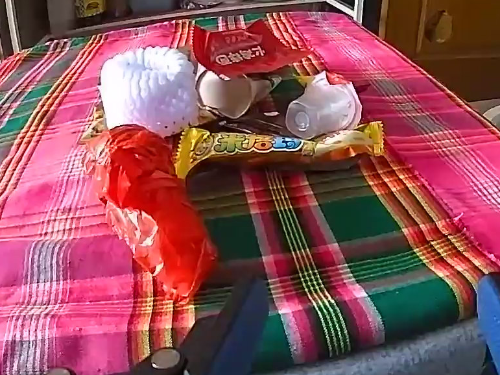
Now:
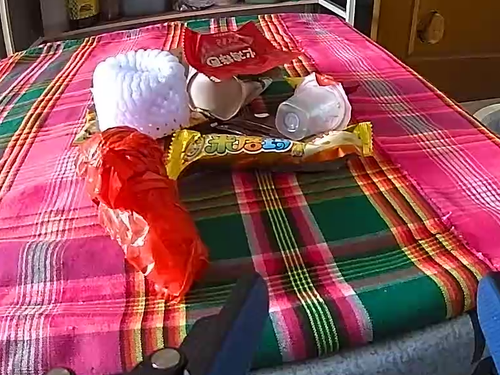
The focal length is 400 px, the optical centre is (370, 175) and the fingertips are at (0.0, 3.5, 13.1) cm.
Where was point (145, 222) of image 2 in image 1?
[154, 221]
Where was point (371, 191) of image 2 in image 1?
[382, 191]
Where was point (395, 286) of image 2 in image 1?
[407, 287]
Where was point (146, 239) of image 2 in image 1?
[155, 238]
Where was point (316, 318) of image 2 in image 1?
[327, 320]
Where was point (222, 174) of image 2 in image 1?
[232, 173]
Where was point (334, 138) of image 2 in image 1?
[345, 137]
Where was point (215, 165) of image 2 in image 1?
[225, 163]
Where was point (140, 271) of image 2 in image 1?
[148, 271]
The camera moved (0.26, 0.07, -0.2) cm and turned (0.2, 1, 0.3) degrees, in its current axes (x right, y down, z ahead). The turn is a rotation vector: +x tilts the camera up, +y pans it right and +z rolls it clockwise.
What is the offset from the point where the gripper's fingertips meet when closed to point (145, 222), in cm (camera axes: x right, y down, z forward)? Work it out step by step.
Same point in image 1: (154, 221)
Lens distortion: too large to triangulate
Depth by eye ≈ 15.6 cm
Right of the camera ≈ -10.0 cm
Down from the camera ≈ 2.1 cm
Offset = (right, down, depth) - fingertips = (-10.0, 2.1, 15.6) - (0.0, 3.5, 13.1) = (-10.0, -1.4, 2.5) cm
Between the fingers? no
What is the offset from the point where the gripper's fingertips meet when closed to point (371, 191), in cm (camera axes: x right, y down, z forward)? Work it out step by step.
Same point in image 1: (382, 191)
Lens distortion: small
With the camera's turn undone = (382, 191) rotated by (-0.2, -1, -0.3) degrees = (375, 192)
Disparity in x = 375 - 371 = 4 px, too small to triangulate
Depth by eye ≈ 24.8 cm
Right of the camera = (x - centre x) × depth / focal length = (371 - 370) × 24.8 / 400 = 0.1 cm
Down from the camera = (y - centre y) × depth / focal length = (191 - 175) × 24.8 / 400 = 1.0 cm
Offset = (right, down, depth) - fingertips = (0.1, 1.0, 24.8) - (0.0, 3.5, 13.1) = (0.1, -2.5, 11.7) cm
Between the fingers? no
